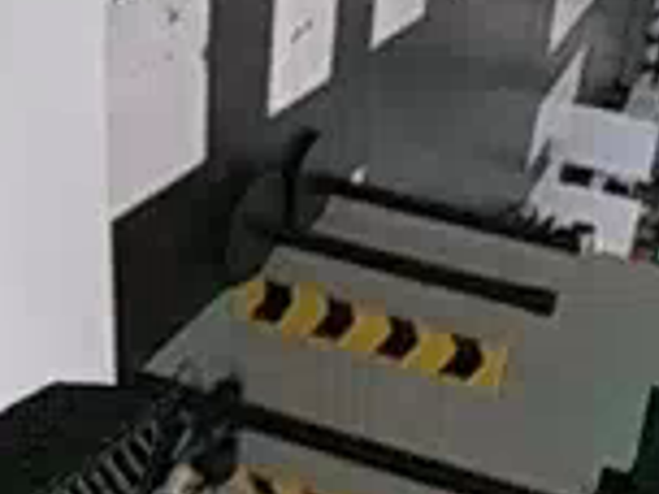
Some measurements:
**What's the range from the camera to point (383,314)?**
8.7 ft.

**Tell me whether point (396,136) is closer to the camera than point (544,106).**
Yes.

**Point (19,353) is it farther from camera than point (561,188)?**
No.

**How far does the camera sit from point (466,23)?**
14.2 ft.

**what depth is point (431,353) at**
8.5 ft.

